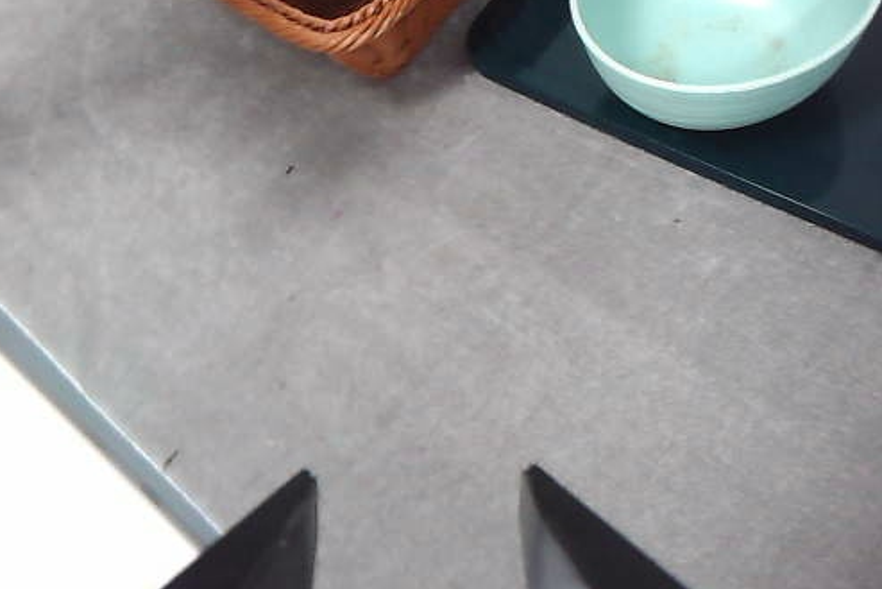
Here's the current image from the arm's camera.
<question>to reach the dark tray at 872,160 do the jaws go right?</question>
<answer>Yep</answer>
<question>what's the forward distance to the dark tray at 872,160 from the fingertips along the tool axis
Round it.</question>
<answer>Approx. 23 cm</answer>
